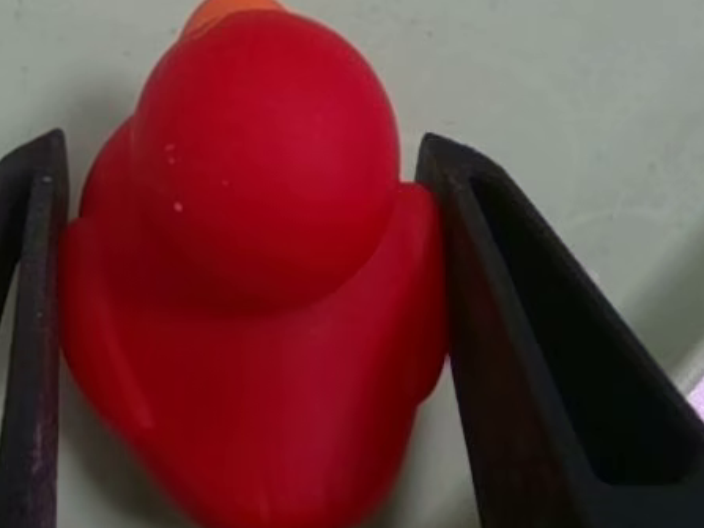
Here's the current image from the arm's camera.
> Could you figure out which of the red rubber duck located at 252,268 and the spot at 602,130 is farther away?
spot at 602,130
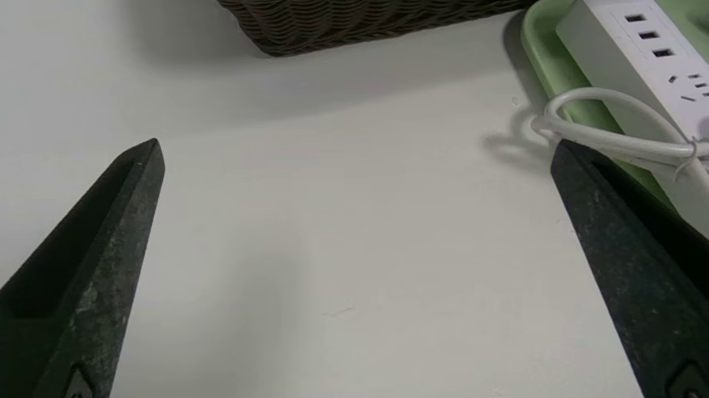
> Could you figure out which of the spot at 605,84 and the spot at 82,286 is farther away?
spot at 605,84
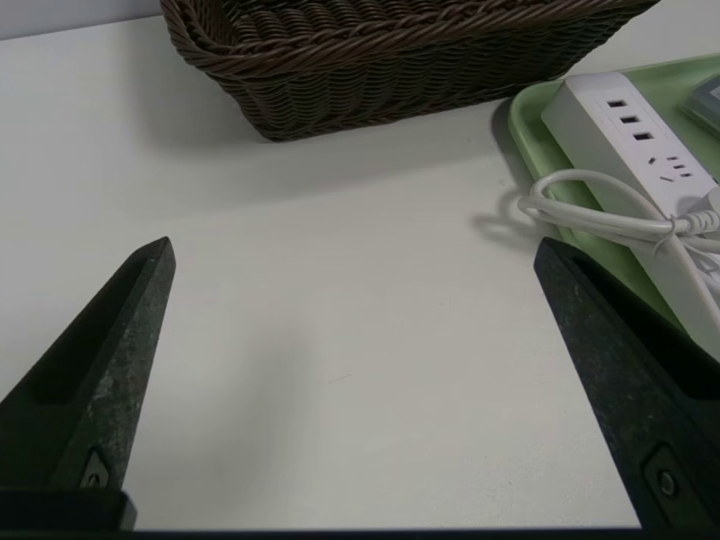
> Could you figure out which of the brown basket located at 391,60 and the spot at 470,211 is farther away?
spot at 470,211
